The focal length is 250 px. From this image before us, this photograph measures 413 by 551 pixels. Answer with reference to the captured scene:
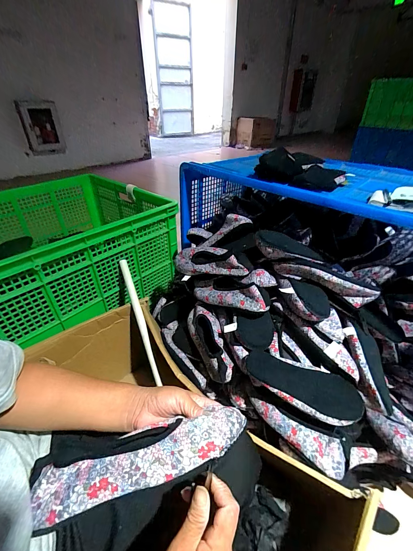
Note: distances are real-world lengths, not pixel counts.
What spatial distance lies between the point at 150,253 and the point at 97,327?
31.3 centimetres

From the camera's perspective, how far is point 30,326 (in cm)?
70.5

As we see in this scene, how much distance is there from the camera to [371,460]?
60.9 cm

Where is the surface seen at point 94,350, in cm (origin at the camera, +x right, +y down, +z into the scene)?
(-35.1, 23.5, 79.1)

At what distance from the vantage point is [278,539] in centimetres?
54.5

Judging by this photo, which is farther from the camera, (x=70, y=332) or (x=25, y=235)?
(x=25, y=235)

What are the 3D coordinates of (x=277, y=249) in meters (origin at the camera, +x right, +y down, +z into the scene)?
(0.168, -0.063, 0.602)

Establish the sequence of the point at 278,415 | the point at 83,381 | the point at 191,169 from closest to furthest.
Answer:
the point at 83,381, the point at 278,415, the point at 191,169

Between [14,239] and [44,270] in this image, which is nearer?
[44,270]

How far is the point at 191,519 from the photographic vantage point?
0.260 meters

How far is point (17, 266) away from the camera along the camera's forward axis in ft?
2.052

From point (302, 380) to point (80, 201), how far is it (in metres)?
1.251

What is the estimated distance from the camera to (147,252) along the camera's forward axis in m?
0.918

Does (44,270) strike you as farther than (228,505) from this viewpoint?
Yes

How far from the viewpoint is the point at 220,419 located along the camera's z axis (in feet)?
1.034

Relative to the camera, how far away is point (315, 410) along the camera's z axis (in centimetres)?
51.4

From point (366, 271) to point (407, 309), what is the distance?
16.7 centimetres

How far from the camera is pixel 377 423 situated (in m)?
0.620

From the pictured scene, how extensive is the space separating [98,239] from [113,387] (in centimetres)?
49.7

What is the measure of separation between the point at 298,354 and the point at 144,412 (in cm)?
40.3

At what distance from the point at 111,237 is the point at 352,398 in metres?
0.763

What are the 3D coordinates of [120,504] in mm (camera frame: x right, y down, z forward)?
(-115, 307, 339)

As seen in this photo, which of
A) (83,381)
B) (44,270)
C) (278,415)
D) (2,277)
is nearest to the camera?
(83,381)
